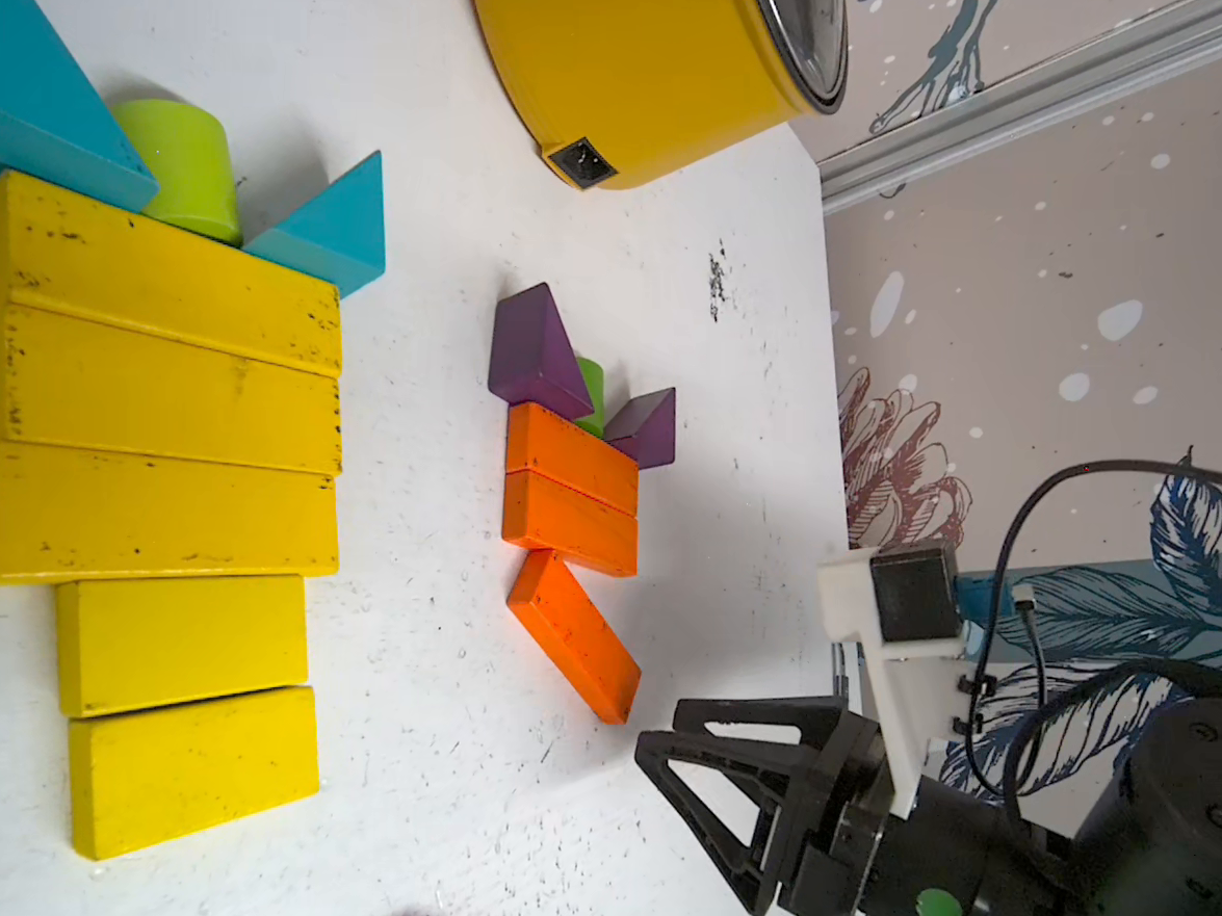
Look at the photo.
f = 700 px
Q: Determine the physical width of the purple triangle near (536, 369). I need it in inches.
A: 1.5 inches.
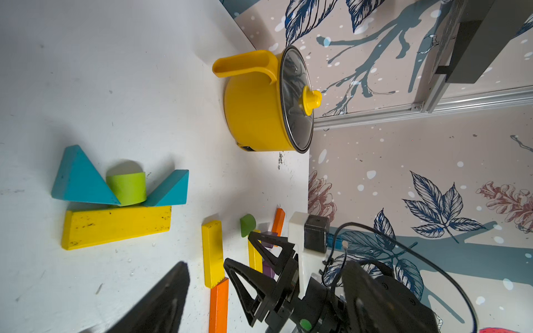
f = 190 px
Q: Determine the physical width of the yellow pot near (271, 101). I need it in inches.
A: 6.6 inches.
